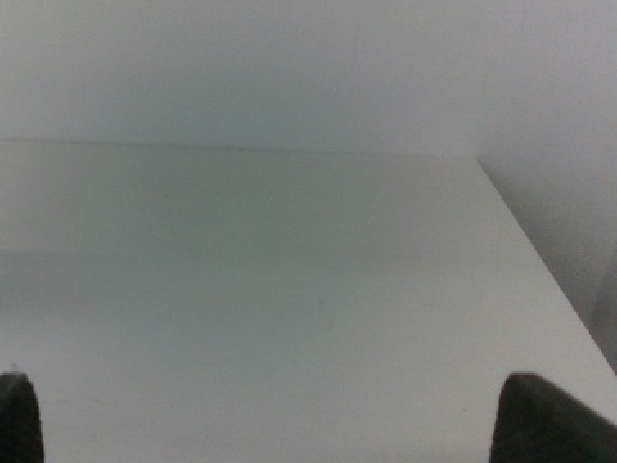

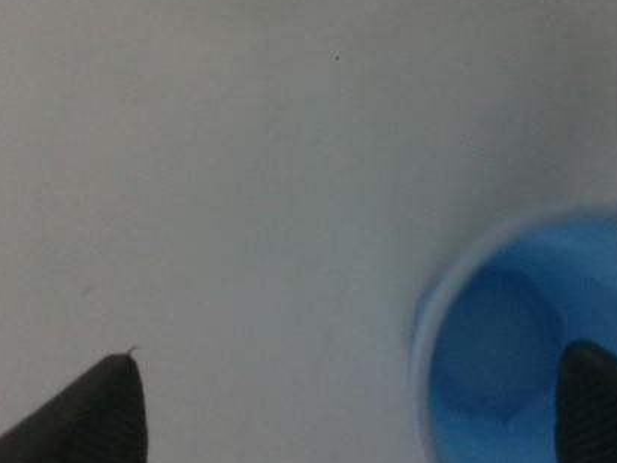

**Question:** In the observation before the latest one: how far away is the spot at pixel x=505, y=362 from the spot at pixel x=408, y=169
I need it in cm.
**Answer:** Roughly 26.2 cm

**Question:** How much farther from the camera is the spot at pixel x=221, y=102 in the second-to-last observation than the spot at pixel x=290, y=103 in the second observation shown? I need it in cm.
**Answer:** 41.8 cm

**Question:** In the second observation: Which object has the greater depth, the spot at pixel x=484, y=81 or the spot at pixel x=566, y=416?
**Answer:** The spot at pixel x=484, y=81

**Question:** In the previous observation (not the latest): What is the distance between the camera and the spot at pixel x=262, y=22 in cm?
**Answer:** Roughly 59.1 cm

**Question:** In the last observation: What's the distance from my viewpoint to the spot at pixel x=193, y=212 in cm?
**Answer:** Roughly 20.2 cm

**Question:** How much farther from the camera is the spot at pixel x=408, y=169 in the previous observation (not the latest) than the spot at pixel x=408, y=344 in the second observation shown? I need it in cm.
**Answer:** 44.1 cm

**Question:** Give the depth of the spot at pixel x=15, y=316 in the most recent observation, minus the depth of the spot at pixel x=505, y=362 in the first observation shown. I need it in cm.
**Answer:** -21.3 cm

